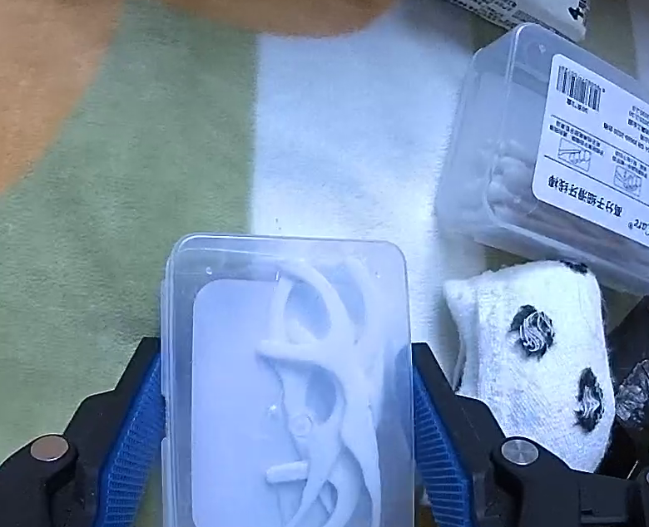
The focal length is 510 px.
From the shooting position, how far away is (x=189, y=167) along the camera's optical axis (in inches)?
5.11

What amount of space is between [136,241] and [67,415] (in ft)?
0.16

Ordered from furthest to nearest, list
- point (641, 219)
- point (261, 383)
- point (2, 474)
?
point (641, 219) > point (261, 383) > point (2, 474)

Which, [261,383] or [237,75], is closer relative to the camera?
[261,383]

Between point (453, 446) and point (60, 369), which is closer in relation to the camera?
point (453, 446)

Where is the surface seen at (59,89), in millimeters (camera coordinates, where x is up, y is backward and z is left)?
(47, -121, 71)

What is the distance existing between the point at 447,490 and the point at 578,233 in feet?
0.27

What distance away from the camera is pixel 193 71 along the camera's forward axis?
0.13m

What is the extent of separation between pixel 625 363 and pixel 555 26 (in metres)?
0.10

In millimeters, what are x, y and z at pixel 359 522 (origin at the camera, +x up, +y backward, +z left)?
(-57, -103, -8)

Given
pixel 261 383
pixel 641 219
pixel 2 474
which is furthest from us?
pixel 641 219

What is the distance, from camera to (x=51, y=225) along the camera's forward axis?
11.7 cm

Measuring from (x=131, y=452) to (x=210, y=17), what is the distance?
116 mm

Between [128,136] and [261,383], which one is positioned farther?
[128,136]

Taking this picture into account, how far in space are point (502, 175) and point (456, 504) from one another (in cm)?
7.9

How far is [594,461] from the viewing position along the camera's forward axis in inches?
4.24

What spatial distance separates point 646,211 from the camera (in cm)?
12.6

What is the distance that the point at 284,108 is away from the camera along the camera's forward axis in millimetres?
138

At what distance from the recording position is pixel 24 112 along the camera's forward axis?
117mm

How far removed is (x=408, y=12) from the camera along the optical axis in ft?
0.48

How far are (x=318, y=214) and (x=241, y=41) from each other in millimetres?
54

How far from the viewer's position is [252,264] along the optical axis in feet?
0.36

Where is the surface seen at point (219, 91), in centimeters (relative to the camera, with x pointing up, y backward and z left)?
(4.7, -13.4, 2.8)
